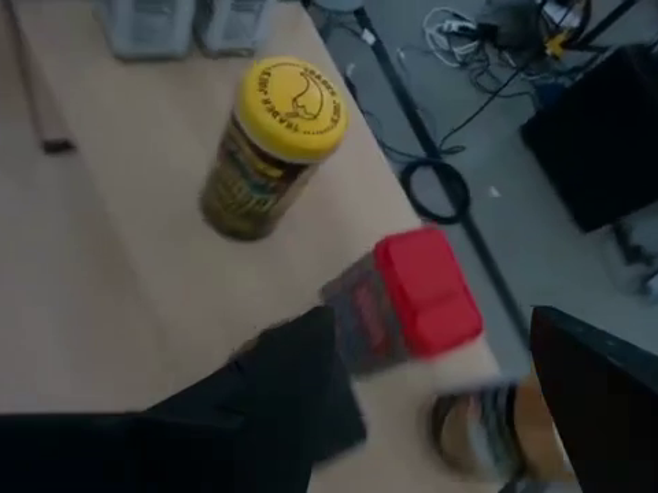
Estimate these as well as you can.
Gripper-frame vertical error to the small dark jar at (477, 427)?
119 mm down
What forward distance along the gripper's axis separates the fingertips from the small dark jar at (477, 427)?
94 mm
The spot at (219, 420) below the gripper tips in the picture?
yes
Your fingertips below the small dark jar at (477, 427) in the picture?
no
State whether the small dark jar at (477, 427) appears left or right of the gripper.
right
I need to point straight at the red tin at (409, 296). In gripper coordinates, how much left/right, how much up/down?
3 mm left and 43 mm down
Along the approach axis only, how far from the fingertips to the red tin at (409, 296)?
101 mm
